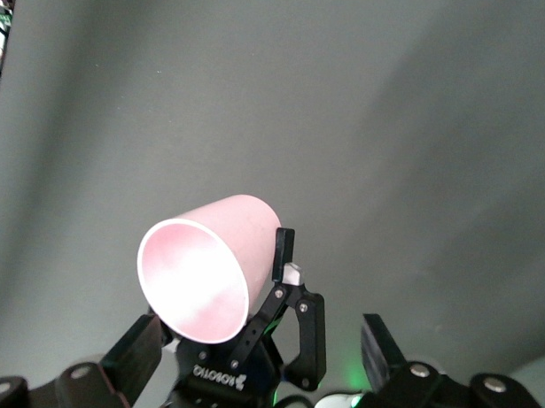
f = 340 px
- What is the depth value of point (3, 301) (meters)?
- About 0.828 m.
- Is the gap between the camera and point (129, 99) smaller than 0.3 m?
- No.
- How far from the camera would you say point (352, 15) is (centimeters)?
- Approximately 50.1 cm.
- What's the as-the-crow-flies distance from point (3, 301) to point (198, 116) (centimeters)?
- I get 69.4 cm.
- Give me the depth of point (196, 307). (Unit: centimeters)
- I'd estimate 23.4 cm.
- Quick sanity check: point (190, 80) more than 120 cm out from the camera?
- No.
